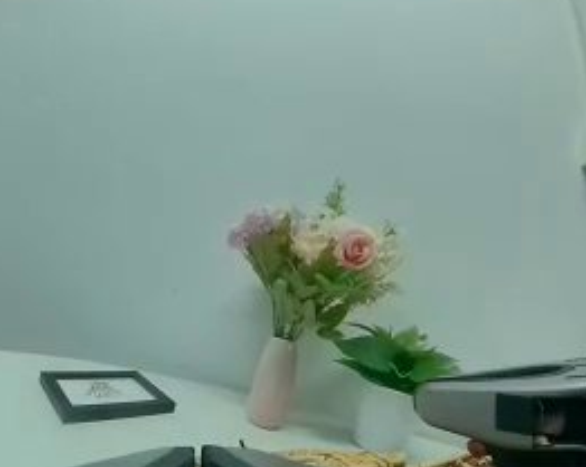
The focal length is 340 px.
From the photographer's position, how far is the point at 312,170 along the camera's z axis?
615 millimetres

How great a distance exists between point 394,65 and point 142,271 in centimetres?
62.3

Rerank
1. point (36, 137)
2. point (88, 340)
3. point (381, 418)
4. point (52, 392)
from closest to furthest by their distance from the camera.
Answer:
point (52, 392) → point (381, 418) → point (88, 340) → point (36, 137)

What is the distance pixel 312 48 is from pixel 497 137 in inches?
15.23

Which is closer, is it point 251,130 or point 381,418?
point 381,418

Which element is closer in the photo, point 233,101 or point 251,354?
point 251,354

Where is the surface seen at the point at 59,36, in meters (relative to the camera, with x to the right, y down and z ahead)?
(-0.549, -0.528, 0.677)

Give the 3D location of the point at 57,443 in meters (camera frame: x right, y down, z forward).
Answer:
(-0.216, 0.200, 0.230)

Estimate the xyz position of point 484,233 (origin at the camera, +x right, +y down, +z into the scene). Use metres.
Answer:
(0.342, -0.007, 0.604)

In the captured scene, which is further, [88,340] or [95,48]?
[95,48]

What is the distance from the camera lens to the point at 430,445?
0.51m

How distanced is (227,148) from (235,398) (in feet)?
1.46

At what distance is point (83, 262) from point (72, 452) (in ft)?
1.45

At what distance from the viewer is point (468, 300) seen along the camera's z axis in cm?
58.4

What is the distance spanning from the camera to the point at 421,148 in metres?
0.62

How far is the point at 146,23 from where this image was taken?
2.209 ft

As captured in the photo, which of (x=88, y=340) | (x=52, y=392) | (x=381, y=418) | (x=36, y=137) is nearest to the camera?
(x=52, y=392)

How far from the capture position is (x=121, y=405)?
332mm

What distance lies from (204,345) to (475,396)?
1.577 ft

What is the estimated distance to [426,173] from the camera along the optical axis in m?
0.62

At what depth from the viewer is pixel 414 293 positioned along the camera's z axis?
0.58 meters

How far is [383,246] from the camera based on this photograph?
427 millimetres

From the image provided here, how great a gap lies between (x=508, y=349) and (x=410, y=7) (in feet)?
2.25
